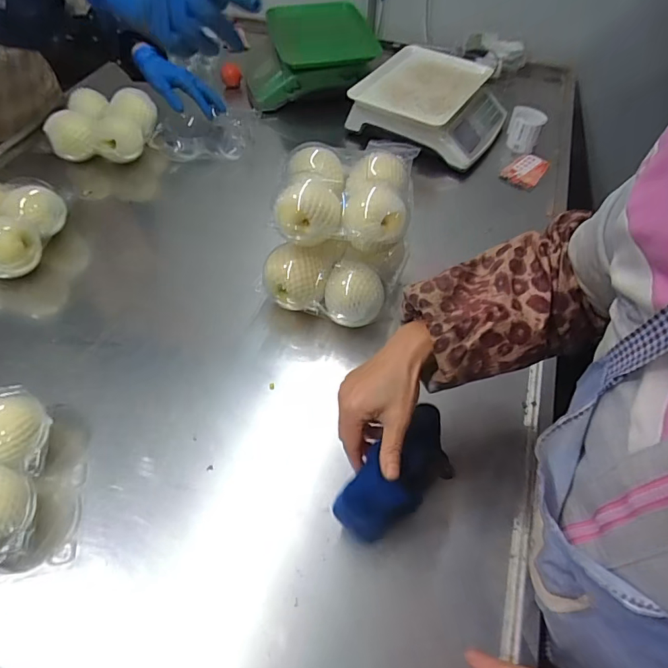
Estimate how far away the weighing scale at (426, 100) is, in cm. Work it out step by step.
Opposite edges: (353, 85), (496, 139)
Actual size ≈ 32.9 cm
Apparent size = √((496 − 353)² + (139 − 85)²) = 153 px
Focal length ≈ 460 px
Distance = focal length × actual size / apparent size = 460 × 32.9 / 153 = 98.9 cm
